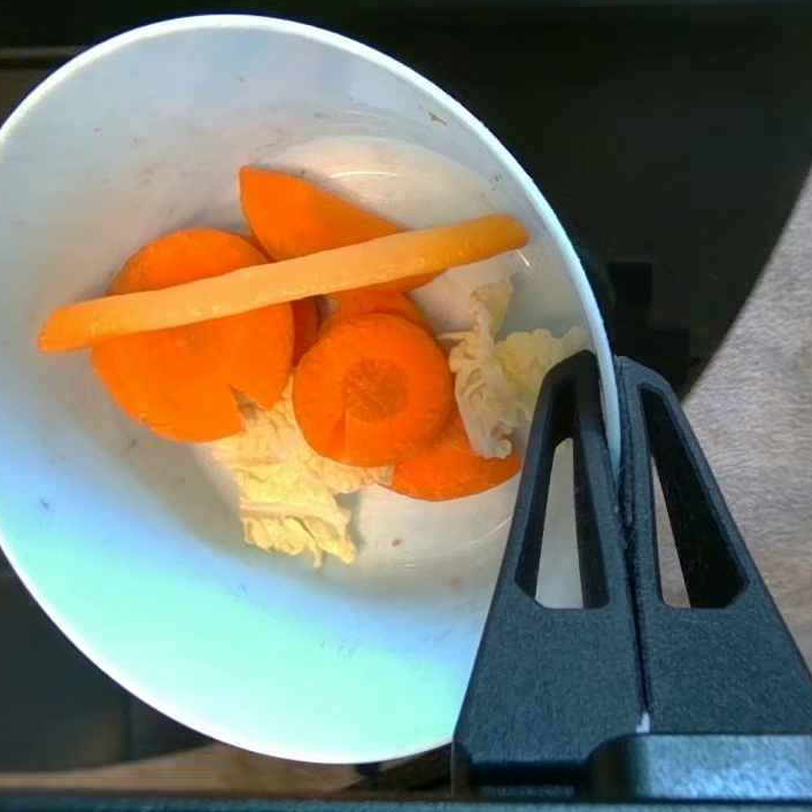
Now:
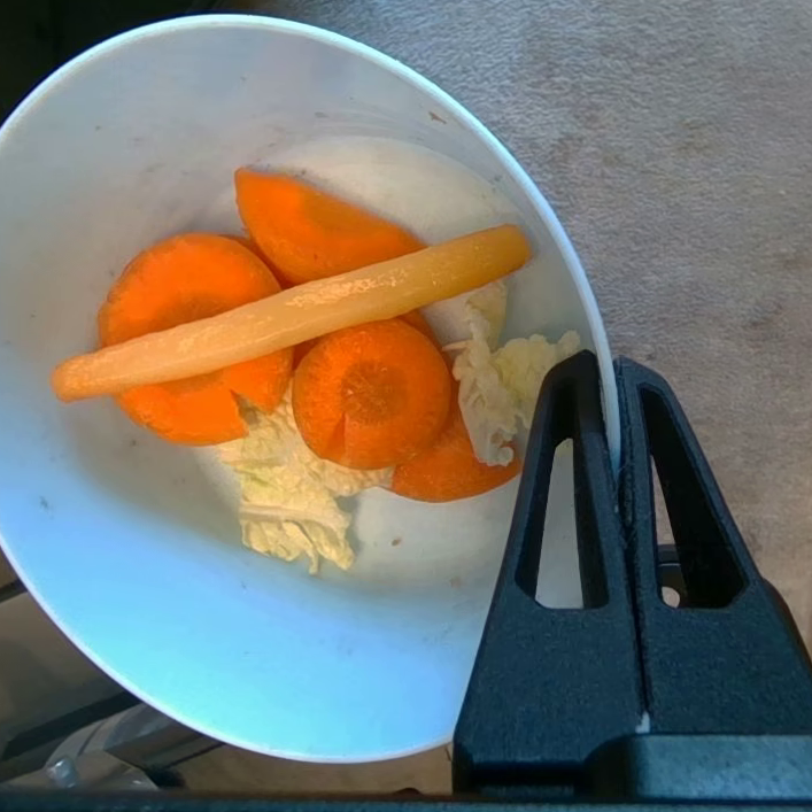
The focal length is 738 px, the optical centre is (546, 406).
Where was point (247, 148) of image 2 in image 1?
moved
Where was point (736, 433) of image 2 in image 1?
out of view
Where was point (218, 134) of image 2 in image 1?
moved
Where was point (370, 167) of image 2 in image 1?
moved
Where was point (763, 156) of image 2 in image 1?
out of view
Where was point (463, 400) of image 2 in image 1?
moved
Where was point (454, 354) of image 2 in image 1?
moved
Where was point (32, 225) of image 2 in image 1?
moved
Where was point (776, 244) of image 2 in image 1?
out of view
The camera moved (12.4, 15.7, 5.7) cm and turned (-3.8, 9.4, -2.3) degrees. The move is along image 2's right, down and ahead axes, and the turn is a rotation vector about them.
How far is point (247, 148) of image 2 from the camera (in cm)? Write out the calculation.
Match in image 1: it moved, so can't triangulate
Depth: about 13.5 cm
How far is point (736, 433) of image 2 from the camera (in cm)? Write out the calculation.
Match in image 1: out of view, so can't triangulate
Depth: about 78.4 cm
